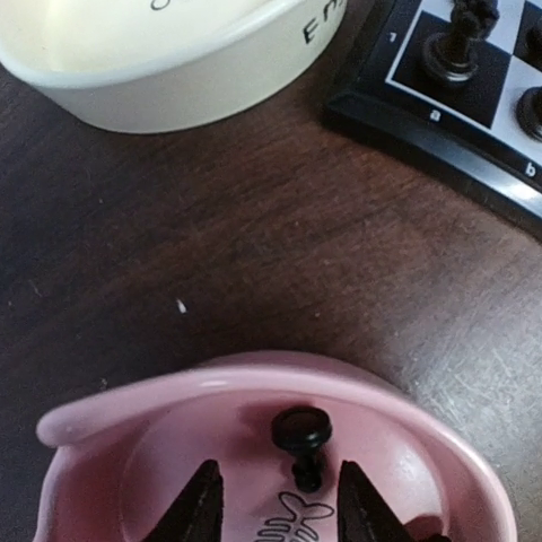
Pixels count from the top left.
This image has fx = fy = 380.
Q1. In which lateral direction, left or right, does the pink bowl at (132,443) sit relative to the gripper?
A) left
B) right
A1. A

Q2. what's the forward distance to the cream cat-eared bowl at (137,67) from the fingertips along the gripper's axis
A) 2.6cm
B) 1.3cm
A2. A

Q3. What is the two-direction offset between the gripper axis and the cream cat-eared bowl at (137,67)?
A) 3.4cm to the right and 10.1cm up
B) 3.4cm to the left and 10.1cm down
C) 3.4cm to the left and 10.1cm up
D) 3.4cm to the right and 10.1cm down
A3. C

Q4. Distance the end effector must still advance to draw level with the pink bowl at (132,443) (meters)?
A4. 0.010m.

